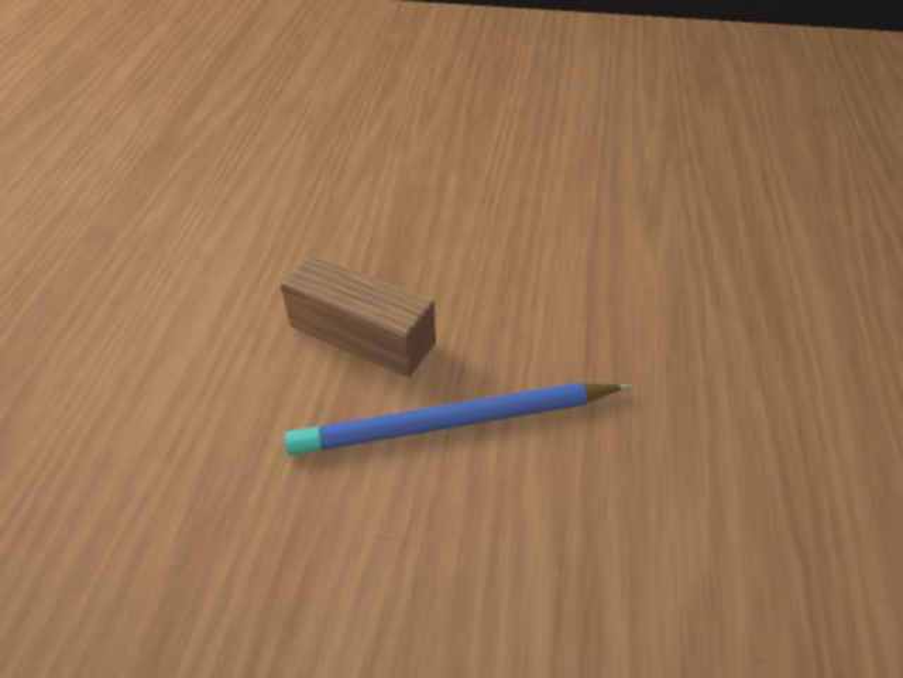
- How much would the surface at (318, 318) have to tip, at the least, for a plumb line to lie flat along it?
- 0°
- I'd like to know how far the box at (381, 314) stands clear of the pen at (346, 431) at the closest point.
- 0.021 m
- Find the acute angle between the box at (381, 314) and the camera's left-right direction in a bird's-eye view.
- 29°
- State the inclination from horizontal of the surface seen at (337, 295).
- 0°
